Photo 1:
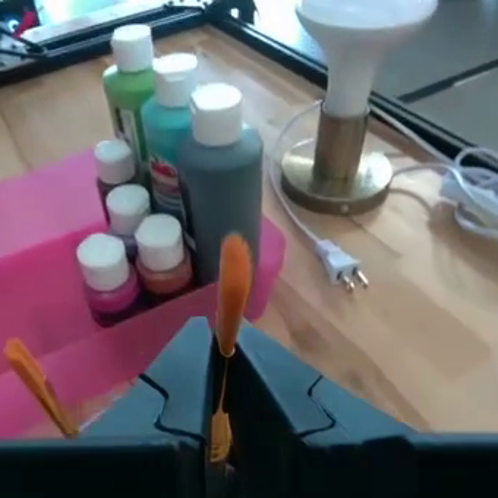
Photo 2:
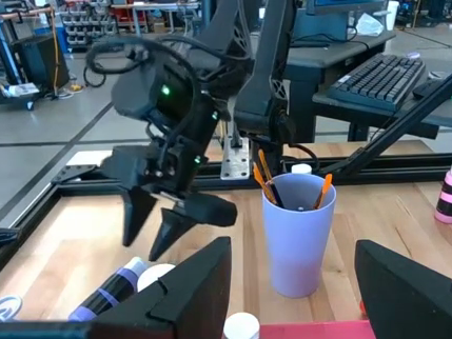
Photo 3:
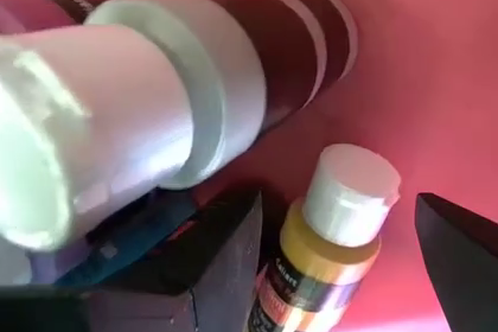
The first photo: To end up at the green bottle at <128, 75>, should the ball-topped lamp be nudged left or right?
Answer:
Left.
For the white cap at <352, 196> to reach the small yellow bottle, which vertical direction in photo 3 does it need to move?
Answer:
Down.
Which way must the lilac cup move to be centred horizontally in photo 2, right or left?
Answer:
Left.
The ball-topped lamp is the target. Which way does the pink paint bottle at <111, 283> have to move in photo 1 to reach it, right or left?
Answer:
Right.
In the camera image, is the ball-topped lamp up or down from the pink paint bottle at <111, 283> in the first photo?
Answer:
Up.
